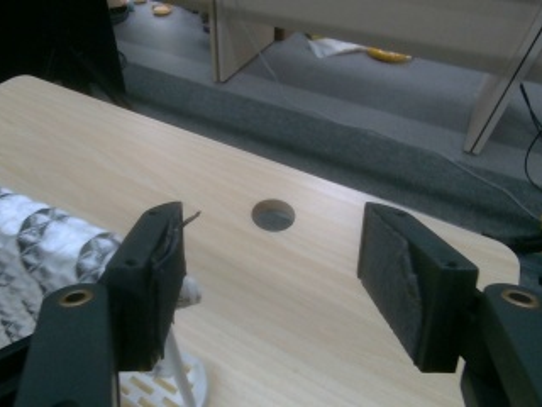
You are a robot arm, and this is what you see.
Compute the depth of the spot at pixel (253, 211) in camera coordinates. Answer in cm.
43 centimetres

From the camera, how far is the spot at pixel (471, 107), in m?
1.79 metres

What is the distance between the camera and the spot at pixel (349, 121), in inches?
66 inches

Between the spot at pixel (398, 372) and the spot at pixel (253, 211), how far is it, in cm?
22 centimetres

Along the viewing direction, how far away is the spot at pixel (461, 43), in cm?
132 centimetres

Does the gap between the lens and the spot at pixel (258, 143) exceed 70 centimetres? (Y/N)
Y

